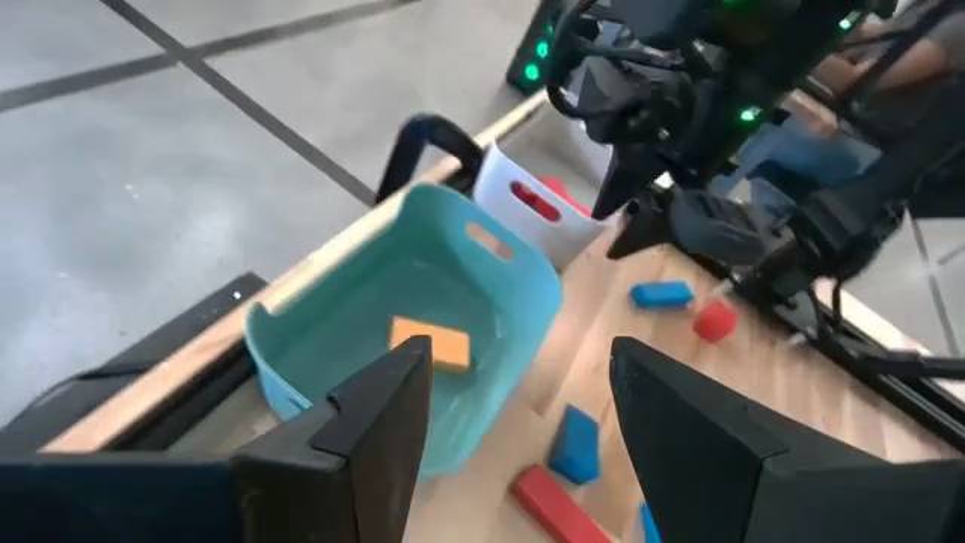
The TCP must translate sideways to align with the orange block, by 1.5 inches left.
The straight-line distance between the gripper tips and the teal bin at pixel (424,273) is 12.6 inches.
The approach-axis offset between the TCP and the orange block is 9.5 inches.
